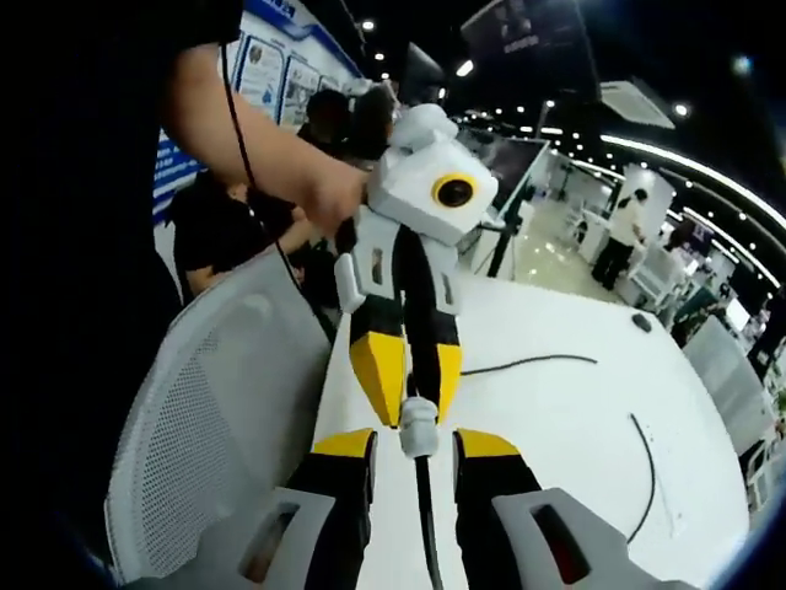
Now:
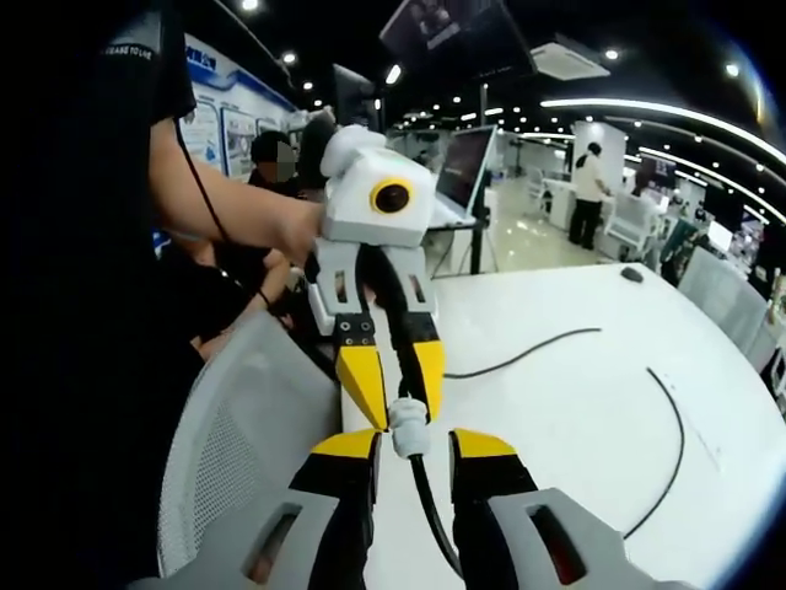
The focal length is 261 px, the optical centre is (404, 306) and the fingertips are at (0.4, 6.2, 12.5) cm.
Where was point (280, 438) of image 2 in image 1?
[263, 383]
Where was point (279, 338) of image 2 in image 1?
[285, 287]
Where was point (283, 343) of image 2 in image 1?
[288, 293]
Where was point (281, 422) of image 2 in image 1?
[267, 365]
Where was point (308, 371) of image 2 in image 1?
[307, 326]
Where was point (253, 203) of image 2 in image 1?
[295, 156]
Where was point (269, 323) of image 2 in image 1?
[278, 269]
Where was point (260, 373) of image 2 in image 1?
[259, 316]
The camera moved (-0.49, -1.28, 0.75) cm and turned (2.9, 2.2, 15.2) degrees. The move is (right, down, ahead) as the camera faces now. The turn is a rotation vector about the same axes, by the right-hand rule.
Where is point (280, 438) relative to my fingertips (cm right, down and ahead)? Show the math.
In image 1: (263, 383)
Lens distortion: too large to triangulate
Depth ≈ 25.4 cm
Right of the camera ≈ -14.6 cm
Down from the camera ≈ 15.5 cm
From the fingertips = (right, down, depth) - fingertips = (-14.6, 15.5, 25.4) - (0.4, 6.2, 12.5) = (-15.0, 9.3, 12.9) cm
Would the fingertips close on that exact spot? no
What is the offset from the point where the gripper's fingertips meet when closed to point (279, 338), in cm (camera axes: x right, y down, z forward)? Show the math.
In image 1: (285, 287)
Lens distortion: small
Without the rotation = (285, 287) rotated by (-2.9, -2.2, -15.2) degrees = (274, 334)
Shift in x = 274 - 279 = -5 px, too small to triangulate
Depth ≈ 31.4 cm
Right of the camera ≈ -16.5 cm
Down from the camera ≈ 4.2 cm
From the fingertips = (right, down, depth) - fingertips = (-16.5, 4.2, 31.4) - (0.4, 6.2, 12.5) = (-16.9, -2.0, 18.9) cm
Would the fingertips close on that exact spot? no
